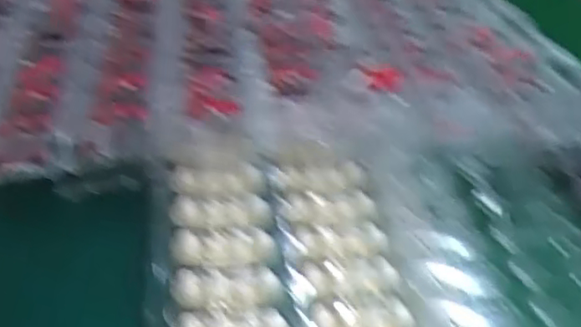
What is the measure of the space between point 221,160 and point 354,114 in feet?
0.335

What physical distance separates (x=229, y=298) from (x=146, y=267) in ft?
0.179

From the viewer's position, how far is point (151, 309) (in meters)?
0.380

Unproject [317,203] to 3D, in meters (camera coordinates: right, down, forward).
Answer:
(0.019, 0.028, 0.436)

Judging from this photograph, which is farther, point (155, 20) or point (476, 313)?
point (155, 20)

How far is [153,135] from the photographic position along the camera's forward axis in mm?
421

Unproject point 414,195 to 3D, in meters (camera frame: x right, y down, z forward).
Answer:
(0.093, 0.024, 0.468)

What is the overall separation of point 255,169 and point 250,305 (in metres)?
0.116

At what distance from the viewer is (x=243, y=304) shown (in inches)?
14.66

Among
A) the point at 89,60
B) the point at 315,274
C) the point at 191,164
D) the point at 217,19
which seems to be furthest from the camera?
the point at 217,19

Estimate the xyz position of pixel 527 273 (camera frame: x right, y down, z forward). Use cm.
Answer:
(16.2, 7.6, 43.1)

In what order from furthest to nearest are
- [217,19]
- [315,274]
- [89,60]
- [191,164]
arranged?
1. [217,19]
2. [89,60]
3. [191,164]
4. [315,274]

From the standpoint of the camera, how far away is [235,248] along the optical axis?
0.404 m

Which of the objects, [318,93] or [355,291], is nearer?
[355,291]

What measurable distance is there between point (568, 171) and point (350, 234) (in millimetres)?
179

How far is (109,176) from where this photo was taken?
0.413 metres

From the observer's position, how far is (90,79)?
18.52 inches

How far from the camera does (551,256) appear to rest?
44.2 centimetres

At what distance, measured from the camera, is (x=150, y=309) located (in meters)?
0.382

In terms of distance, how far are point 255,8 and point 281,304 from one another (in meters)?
0.334

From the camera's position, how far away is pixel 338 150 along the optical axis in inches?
18.08

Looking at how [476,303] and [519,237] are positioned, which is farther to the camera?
[519,237]

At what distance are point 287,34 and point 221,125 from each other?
16.5cm
